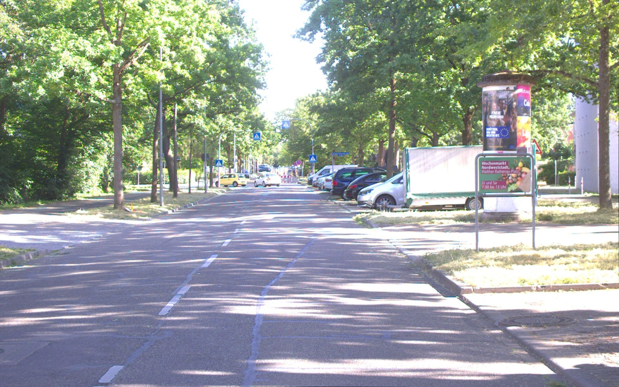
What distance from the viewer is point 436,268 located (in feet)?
58.5

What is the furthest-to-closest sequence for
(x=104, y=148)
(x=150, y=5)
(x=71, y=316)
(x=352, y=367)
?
1. (x=104, y=148)
2. (x=150, y=5)
3. (x=71, y=316)
4. (x=352, y=367)

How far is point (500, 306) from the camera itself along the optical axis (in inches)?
510

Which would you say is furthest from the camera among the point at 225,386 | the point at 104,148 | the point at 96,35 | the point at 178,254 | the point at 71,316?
the point at 104,148

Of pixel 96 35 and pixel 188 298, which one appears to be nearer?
pixel 188 298

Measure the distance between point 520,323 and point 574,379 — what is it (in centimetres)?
288

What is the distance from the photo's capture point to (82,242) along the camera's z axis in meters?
26.7

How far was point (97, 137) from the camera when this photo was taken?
69.1m

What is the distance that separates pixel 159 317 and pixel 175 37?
1396 inches

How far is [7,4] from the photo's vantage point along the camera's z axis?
45289 mm

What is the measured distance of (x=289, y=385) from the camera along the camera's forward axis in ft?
26.8

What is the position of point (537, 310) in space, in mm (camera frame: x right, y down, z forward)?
(2639, 1375, 12652)

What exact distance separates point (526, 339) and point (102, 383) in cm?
426

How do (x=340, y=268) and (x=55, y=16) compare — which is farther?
(x=55, y=16)

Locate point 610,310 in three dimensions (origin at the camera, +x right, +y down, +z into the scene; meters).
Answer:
(3.36, 1.33, 12.22)

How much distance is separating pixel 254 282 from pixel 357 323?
397 centimetres

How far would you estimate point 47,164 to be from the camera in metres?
60.2

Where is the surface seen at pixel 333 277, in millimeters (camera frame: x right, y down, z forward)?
(380, 1289, 16288)

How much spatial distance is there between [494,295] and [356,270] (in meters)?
3.94

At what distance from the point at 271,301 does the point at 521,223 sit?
17.5 metres

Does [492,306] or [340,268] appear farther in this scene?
[340,268]

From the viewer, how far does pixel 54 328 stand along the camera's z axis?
1121cm

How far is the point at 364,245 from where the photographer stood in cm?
2333
